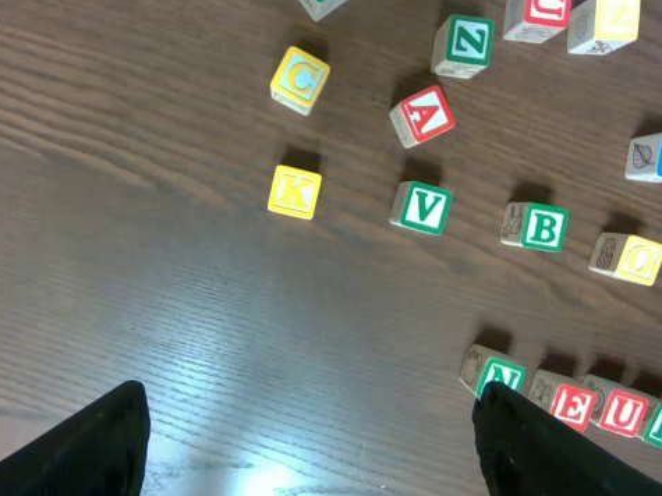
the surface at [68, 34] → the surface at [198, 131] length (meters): 0.108
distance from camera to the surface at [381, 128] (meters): 0.324
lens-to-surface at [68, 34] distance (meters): 0.296
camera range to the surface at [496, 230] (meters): 0.341
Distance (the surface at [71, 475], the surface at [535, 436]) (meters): 0.073
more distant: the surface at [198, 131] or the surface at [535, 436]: surface at [198, 131]
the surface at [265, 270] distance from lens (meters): 0.325
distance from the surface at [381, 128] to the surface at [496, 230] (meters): 0.114
